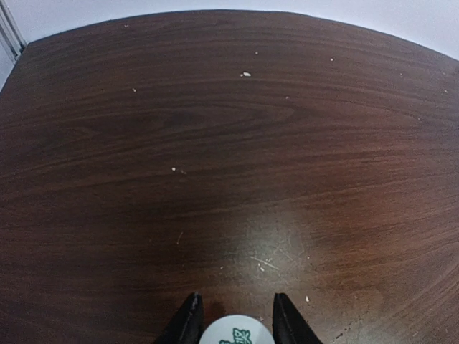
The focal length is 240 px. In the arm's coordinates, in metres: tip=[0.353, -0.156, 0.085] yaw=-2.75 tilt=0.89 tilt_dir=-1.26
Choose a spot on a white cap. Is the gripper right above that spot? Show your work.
White cap: at (247, 335)
Spot straight below the gripper: (226, 298)
Error right in the picture ≈ 0.005 m
Error up in the picture ≈ -0.015 m
Picture right, in the arm's axes = (cos(yaw), sin(yaw)) = (cos(-2.75), sin(-2.75)) = (-0.924, -0.382)
Picture up, in the arm's axes = (-sin(yaw), cos(yaw)) = (0.382, -0.924)
Move = error right * picture right + error up * picture up = 0.005 * (-0.924, -0.382) + (-0.015) * (0.382, -0.924) = (-0.010, 0.012) m
Goal = tip + move = (0.353, -0.156) + (-0.010, 0.012) = (0.343, -0.144) m
Length of the move = sqrt((-0.010)^2 + 0.012^2) = 0.016 m
Lined up (within 0.02 m)? 0.016 < 0.02, so yes
